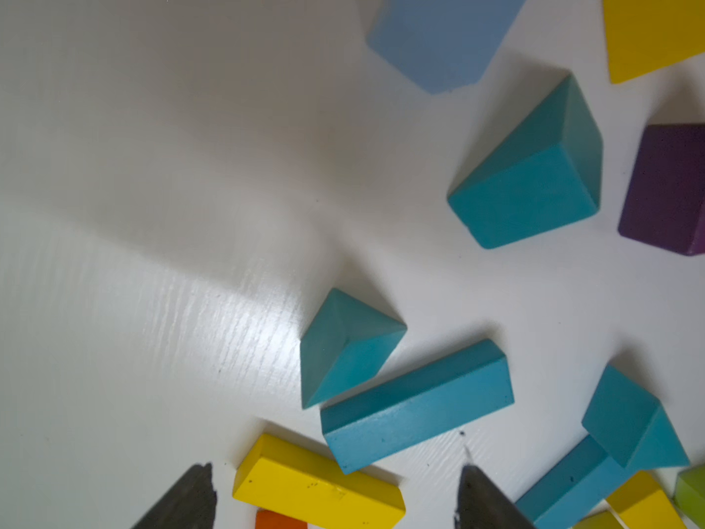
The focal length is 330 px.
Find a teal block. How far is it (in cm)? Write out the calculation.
Pixel: (531, 190)
Opposite edges: (505, 139), (584, 218)
Span in pixels = √((584 − 505)² + (218 − 139)²) = 112 px
Physical span ≈ 3.7 cm
Depth = focal length × physical span ÷ span in pixels = 330 × 3.7 ÷ 112 = 10.9 cm
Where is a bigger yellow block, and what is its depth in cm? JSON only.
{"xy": [288, 480], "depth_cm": 16.1}
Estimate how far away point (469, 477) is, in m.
0.088
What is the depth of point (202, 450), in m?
0.165
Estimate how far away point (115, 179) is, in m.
0.114
